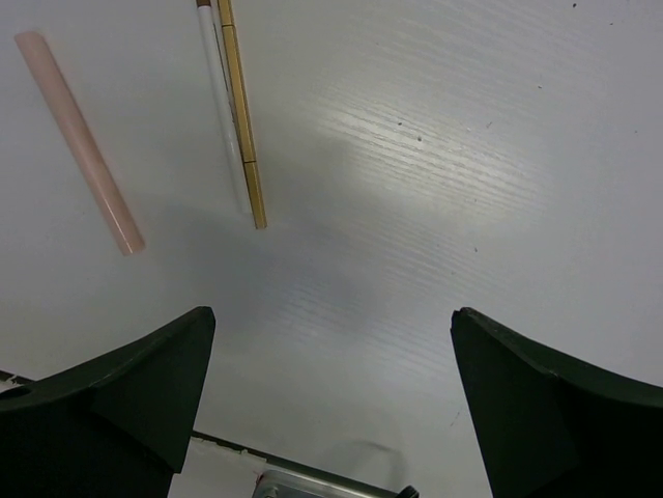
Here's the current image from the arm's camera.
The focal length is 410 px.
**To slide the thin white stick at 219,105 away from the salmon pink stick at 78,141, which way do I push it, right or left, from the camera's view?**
right

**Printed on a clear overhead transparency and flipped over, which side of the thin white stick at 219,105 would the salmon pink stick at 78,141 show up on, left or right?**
right

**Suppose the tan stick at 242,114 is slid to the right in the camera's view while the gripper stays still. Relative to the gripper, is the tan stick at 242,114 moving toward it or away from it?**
toward it

